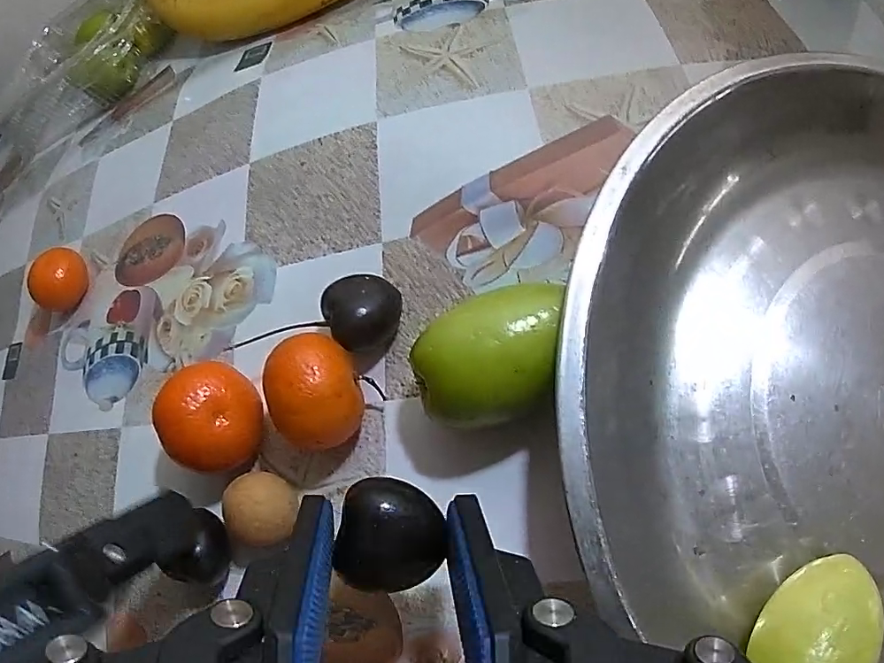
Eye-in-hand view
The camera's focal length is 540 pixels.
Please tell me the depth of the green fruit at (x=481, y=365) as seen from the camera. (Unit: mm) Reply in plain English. I'd estimate 140 mm.
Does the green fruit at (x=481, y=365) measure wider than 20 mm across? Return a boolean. true
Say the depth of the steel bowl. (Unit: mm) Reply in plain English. About 130 mm.
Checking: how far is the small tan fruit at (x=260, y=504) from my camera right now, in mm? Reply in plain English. Close to 169 mm.
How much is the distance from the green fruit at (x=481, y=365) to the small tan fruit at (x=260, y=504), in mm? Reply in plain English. 85 mm or so.
